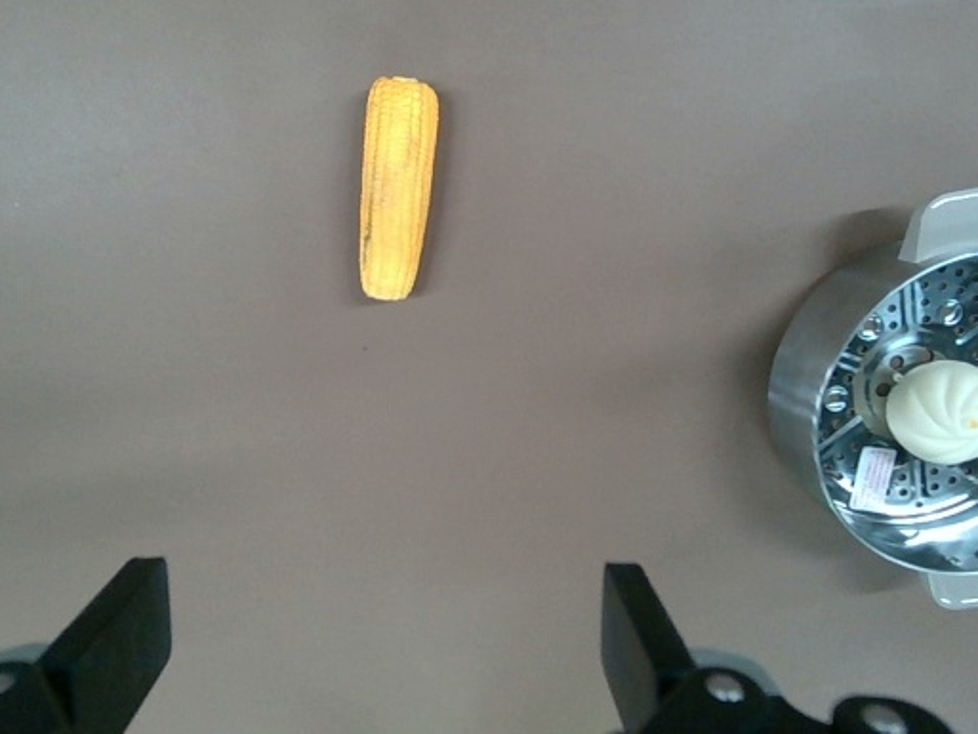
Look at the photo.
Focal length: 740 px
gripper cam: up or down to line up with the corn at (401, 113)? Up in the wrist-cam view.
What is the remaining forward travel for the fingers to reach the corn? 35.5 centimetres more.
